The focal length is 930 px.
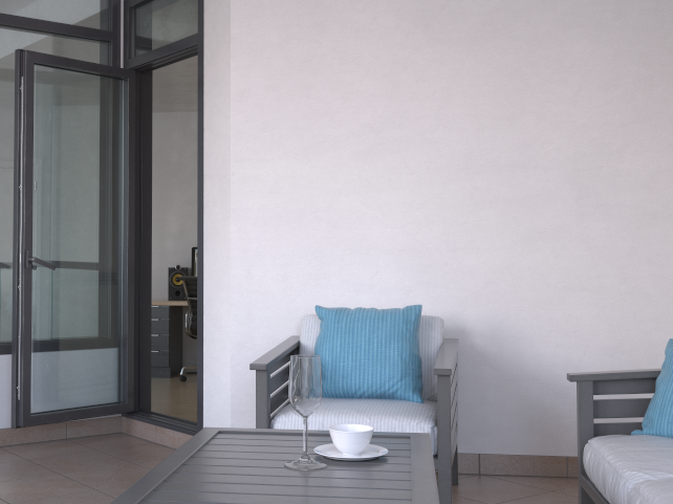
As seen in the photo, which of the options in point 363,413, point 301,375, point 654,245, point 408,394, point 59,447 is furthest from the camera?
point 59,447

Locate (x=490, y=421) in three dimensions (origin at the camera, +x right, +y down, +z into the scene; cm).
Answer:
(72, 80, 451)

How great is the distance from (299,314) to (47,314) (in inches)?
56.6

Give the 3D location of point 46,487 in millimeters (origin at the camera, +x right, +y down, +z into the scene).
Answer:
(-1293, 1054, 4091)

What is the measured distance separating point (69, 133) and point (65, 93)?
0.73 ft

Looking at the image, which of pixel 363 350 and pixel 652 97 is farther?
pixel 652 97

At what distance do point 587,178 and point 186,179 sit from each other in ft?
18.9

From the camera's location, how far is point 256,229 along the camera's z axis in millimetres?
4602

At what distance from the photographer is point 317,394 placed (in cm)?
241

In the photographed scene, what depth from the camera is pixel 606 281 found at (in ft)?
14.7

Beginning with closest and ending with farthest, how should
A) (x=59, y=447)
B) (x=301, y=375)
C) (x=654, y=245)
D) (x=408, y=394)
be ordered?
(x=301, y=375) < (x=408, y=394) < (x=654, y=245) < (x=59, y=447)

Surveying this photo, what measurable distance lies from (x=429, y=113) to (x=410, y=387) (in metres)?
1.36

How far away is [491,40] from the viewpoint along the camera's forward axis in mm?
4530

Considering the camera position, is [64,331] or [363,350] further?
[64,331]

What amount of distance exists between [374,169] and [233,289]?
3.01 feet

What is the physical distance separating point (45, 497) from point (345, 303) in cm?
164

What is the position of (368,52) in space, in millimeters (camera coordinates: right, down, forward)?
(156, -980, 4574)

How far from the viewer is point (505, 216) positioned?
4512 millimetres

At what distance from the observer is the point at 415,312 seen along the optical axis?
4161mm

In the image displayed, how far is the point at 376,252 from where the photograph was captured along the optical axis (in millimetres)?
4558

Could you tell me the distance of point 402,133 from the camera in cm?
455

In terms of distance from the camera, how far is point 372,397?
4.05 m

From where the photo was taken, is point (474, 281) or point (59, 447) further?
point (59, 447)
